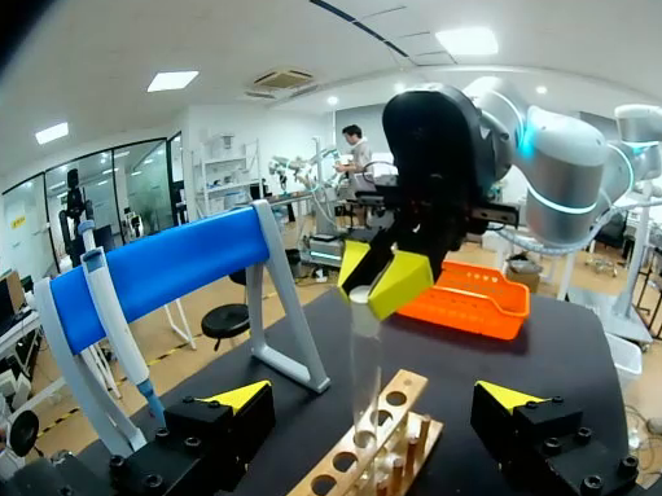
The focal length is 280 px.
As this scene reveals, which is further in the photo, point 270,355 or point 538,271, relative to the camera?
point 538,271

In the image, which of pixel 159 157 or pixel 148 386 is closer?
pixel 148 386

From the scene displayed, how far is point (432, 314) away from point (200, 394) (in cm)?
45.5

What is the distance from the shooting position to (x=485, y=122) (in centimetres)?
20.1

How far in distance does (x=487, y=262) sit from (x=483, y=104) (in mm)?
3124

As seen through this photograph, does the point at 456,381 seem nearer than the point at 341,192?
Yes

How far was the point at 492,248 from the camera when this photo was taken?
3.134 m

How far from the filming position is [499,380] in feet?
1.087

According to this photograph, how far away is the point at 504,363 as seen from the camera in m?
0.365

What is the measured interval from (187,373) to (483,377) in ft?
5.709

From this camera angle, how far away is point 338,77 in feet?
12.371

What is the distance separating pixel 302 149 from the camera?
583.7 centimetres

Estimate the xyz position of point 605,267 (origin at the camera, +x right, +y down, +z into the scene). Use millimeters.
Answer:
(3748, 101, 2371)

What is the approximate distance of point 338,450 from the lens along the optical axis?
0.626 ft

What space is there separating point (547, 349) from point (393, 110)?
1.632 feet

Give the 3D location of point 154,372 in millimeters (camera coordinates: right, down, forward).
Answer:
(-1258, 785, 1474)

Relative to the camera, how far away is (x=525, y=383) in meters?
0.309
